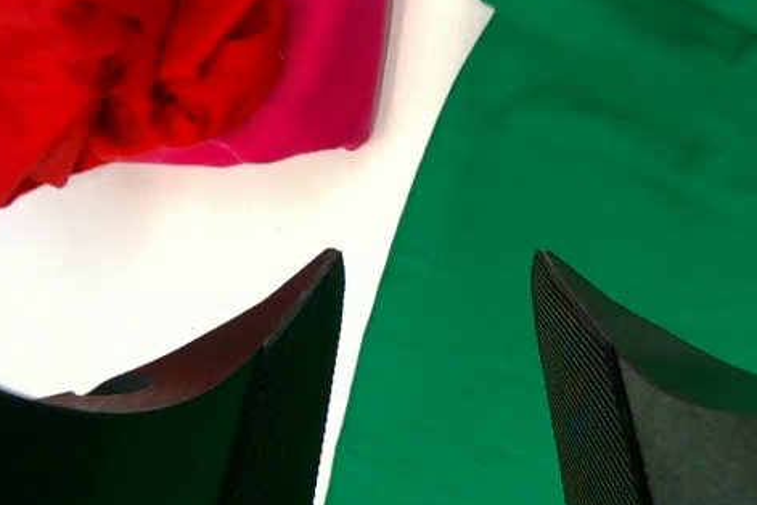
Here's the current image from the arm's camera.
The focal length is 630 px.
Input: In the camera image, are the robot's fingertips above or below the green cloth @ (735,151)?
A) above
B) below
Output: B
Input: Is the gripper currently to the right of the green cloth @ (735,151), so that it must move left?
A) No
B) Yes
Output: A
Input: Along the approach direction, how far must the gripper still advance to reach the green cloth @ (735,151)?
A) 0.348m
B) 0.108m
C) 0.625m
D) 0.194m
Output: B
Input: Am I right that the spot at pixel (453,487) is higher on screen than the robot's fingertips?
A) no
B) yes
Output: A
